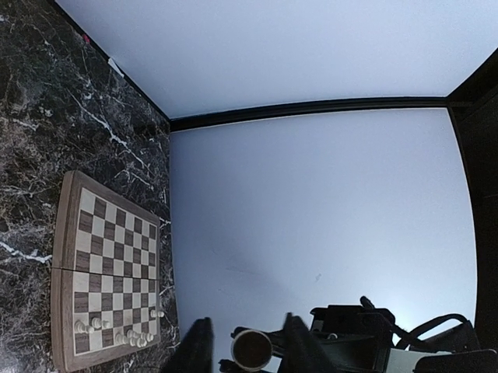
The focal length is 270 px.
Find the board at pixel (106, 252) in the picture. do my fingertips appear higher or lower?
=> lower
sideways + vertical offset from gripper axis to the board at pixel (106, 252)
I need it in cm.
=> left 22.2 cm and down 16.3 cm
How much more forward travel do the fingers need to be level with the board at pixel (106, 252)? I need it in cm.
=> approximately 24.3 cm
